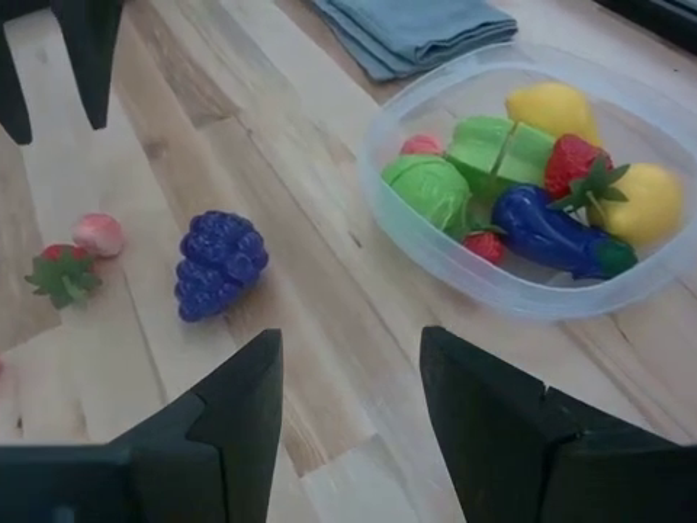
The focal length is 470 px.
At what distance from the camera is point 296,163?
1.107 ft

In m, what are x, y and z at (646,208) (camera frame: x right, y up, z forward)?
(0.149, 0.027, 0.250)

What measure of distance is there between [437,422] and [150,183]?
299mm

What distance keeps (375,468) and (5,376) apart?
21.4cm

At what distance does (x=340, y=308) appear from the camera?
0.890ft

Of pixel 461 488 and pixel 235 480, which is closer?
pixel 235 480

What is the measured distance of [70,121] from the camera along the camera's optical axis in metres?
0.375

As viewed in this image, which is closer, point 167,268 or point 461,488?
point 461,488

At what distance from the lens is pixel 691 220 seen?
0.253 meters

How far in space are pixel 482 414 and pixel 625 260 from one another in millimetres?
211

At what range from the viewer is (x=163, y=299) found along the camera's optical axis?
0.910 ft

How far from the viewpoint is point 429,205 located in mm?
256

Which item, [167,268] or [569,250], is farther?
[167,268]

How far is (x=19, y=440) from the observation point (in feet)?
0.762

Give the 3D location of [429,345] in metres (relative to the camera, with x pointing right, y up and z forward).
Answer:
(0.017, -0.018, 0.103)

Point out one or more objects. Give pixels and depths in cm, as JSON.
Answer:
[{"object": "grapes", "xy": [219, 263], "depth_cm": 24.4}]

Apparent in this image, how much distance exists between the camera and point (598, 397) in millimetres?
241

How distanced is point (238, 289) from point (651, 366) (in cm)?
21.5
